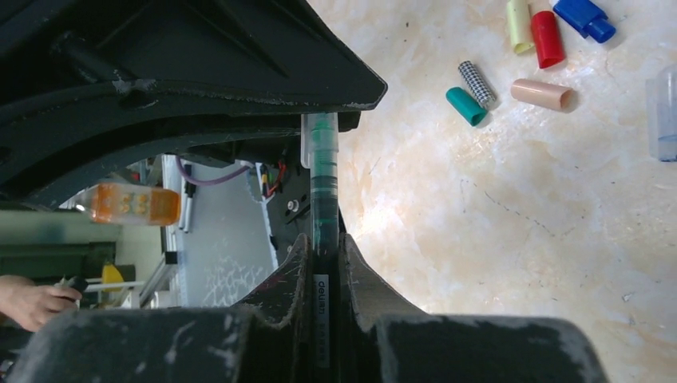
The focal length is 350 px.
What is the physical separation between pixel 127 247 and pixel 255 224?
5123mm

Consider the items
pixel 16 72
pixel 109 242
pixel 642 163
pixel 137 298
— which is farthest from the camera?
pixel 109 242

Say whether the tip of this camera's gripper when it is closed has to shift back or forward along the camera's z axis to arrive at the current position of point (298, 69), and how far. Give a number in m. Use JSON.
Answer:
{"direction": "back", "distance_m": 0.034}

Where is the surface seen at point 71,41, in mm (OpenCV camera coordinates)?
(-65, -37, 83)

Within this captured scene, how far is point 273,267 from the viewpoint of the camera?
0.42m

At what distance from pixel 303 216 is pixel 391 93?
162 millimetres

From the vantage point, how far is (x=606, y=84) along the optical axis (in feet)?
0.58

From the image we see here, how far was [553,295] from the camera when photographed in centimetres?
19.1

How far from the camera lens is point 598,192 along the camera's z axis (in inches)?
7.02

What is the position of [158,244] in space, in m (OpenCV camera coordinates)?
(-2.274, 0.638, 4.329)

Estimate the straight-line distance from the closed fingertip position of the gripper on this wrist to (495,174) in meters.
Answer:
0.13

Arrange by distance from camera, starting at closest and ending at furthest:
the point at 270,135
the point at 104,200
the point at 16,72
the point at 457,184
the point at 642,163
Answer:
the point at 16,72, the point at 270,135, the point at 642,163, the point at 457,184, the point at 104,200

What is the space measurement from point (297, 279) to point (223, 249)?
1.594 feet

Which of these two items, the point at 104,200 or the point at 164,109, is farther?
the point at 104,200

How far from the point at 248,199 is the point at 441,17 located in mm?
337

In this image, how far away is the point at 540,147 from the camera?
7.95 inches

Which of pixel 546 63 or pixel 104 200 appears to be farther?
pixel 104 200

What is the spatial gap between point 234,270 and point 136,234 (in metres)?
4.90

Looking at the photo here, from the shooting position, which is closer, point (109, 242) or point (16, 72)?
point (16, 72)

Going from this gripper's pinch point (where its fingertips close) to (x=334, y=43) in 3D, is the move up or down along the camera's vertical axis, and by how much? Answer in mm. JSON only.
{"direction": "up", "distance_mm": 73}

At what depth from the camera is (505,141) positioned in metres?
0.22

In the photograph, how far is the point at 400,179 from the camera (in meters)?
0.28

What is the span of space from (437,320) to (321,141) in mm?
98

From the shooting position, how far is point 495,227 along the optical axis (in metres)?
0.22

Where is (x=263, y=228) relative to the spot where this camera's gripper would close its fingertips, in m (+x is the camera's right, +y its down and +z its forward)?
(-0.094, 0.024, 0.300)

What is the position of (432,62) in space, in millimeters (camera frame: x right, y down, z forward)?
(72, -102, 266)

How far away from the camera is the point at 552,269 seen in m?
0.19
